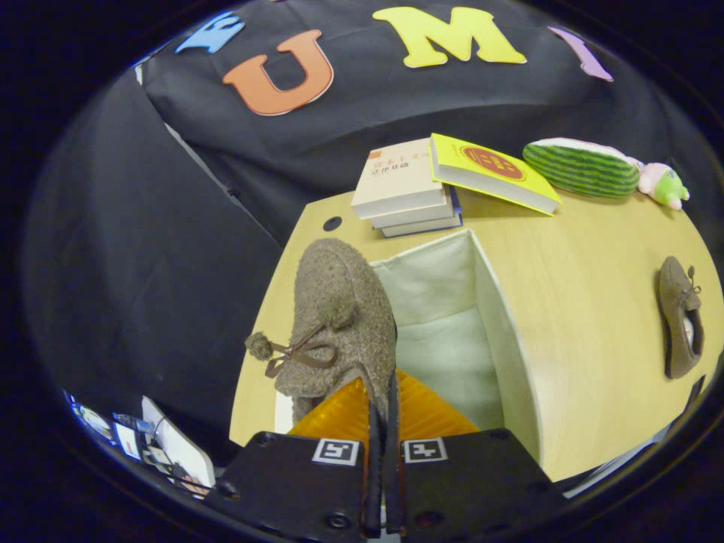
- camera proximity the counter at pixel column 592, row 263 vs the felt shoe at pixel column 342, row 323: The felt shoe
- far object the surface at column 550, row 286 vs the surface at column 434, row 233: The surface at column 434, row 233
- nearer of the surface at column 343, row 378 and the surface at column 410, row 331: The surface at column 343, row 378
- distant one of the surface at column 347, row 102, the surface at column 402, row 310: The surface at column 347, row 102
